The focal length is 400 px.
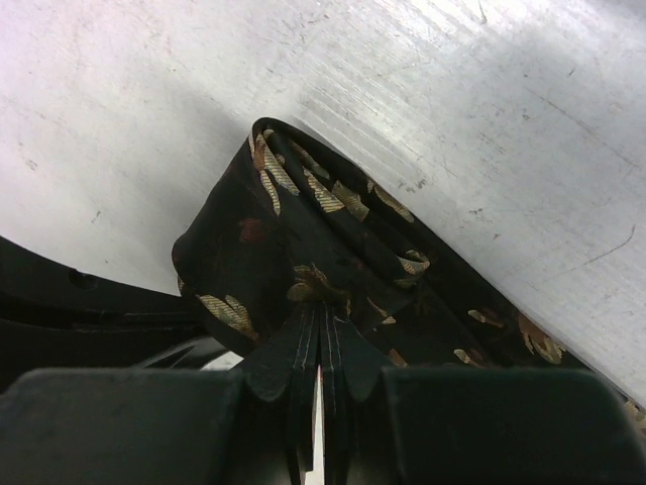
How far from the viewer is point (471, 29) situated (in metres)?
0.130

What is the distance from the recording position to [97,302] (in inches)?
5.10

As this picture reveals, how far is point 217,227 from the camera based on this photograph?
14.0 centimetres

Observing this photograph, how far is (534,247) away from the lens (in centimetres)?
14.8

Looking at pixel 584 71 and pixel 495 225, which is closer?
pixel 584 71

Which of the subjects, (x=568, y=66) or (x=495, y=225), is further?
(x=495, y=225)

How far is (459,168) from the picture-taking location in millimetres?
147

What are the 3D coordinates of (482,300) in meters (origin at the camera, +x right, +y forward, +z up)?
(0.064, 0.156, -0.023)

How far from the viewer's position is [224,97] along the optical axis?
172 mm

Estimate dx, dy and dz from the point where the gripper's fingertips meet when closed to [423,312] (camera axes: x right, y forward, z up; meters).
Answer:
(0.045, 0.013, -0.011)

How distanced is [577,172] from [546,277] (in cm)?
4.1

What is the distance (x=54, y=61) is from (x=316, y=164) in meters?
0.157

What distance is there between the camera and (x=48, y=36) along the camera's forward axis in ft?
0.640

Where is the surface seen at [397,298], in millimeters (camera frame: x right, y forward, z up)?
(27, 140, -20)

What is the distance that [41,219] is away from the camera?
25.1 cm

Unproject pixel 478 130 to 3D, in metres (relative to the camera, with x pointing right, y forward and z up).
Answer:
(0.056, 0.140, 0.039)

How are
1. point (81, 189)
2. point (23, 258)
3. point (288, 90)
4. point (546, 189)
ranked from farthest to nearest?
point (81, 189) → point (288, 90) → point (546, 189) → point (23, 258)

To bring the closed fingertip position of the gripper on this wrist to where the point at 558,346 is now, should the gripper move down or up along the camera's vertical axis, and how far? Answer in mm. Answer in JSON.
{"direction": "down", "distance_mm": 22}

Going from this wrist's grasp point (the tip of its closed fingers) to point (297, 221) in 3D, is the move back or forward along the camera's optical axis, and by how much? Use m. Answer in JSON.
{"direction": "back", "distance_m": 0.020}

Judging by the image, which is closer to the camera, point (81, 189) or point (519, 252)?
point (519, 252)

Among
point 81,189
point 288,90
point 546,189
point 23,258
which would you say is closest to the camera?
point 23,258

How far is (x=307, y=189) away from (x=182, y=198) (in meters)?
0.099

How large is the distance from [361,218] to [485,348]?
75 mm

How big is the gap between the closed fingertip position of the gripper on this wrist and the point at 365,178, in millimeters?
49

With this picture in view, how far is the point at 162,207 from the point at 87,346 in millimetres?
104

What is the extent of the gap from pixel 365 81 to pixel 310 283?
0.078m

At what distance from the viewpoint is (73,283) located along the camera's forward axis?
0.127 m
